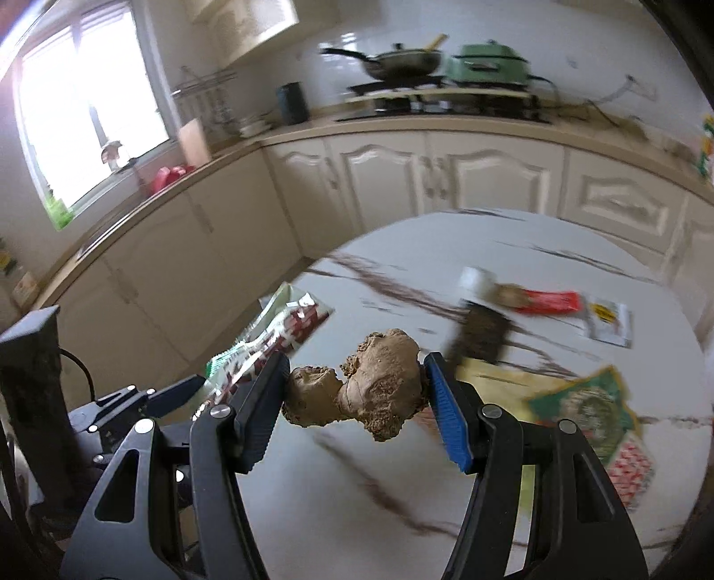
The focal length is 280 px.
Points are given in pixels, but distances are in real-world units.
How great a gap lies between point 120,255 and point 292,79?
146.9cm

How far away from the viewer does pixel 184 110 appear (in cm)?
119.1

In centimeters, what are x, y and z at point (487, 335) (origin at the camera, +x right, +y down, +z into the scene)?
(12.1, 4.5, 22.8)

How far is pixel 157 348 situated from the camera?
0.933 metres

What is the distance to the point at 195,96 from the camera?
1200 mm

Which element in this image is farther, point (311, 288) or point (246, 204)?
point (246, 204)

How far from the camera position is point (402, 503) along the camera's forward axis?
146mm

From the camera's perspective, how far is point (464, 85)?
24.44 inches

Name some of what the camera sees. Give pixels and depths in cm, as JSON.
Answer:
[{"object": "ginger", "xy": [361, 388], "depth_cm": 9.6}]

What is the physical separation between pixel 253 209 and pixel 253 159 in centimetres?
24.0

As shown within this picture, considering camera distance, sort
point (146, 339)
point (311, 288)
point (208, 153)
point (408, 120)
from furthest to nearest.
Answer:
point (208, 153)
point (146, 339)
point (408, 120)
point (311, 288)

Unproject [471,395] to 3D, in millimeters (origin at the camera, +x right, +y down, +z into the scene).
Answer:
(40, 37, 84)

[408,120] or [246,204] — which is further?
[246,204]

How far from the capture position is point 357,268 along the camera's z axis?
1.147 feet

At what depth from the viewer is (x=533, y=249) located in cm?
30.4

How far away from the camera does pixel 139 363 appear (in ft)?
2.840

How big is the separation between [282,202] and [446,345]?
4.202 ft
